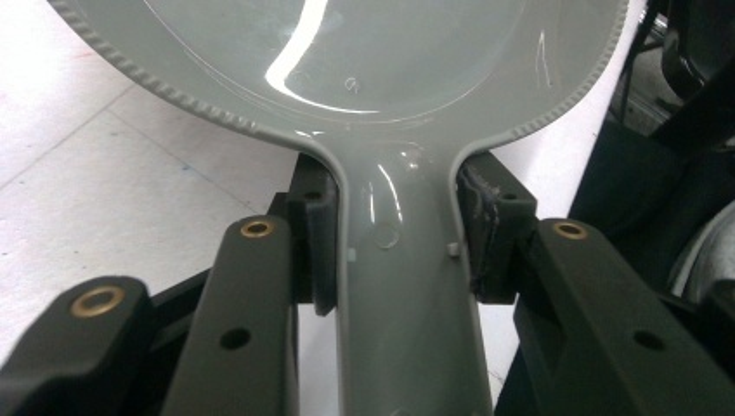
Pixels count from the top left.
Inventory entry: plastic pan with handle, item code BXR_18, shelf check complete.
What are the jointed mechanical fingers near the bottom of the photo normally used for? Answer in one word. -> Gripping
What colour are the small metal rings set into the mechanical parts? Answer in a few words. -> Brass or gold
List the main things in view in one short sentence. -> There is a shiny plastic object with a wide pan and a handle, a pair of mechanical fingers, and a pale flat surface.
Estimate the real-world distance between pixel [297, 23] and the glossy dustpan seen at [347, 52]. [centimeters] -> roughly 1.8 cm
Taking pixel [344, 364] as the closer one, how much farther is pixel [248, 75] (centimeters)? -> roughly 2.6 cm
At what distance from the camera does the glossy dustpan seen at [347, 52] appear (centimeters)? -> roughly 11.3 cm
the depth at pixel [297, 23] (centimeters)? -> roughly 11.3 cm
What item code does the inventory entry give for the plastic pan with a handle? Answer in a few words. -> BXR_18
